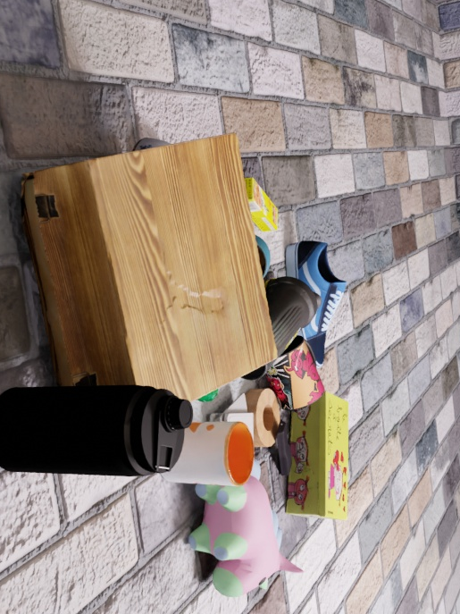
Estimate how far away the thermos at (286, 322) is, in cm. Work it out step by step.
Opposite edges: (279, 277), (255, 379)
Physical size across the view ≈ 16.9 cm
Size in pixels = √((279 - 255)² + (379 - 277)²) = 105 px
Focal length ≈ 820 px
Depth = focal length · physical size / size in pixels = 820 · 16.9 / 105 = 132.0 cm
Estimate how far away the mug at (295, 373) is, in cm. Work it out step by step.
Opposite edges: (281, 354), (313, 402)
Physical size across the view ≈ 9.8 cm
Size in pixels = √((313 - 281)² + (402 - 354)²) = 58 px
Depth = focal length · physical size / size in pixels = 820 · 9.8 / 58 = 138.6 cm
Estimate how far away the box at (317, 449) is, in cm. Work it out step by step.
Opposite edges: (326, 392), (321, 517)
Physical size across the view ≈ 22.6 cm
Size in pixels = √((326 - 321)² + (517 - 392)²) = 125 px
Depth = focal length · physical size / size in pixels = 820 · 22.6 / 125 = 148.3 cm
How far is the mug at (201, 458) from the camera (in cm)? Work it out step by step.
Opposite edges: (160, 474), (250, 474)
Physical size across the view ≈ 11.9 cm
Size in pixels = 250 - 160 = 90 px
Depth = focal length · physical size / size in pixels = 820 · 11.9 / 90 = 108.4 cm
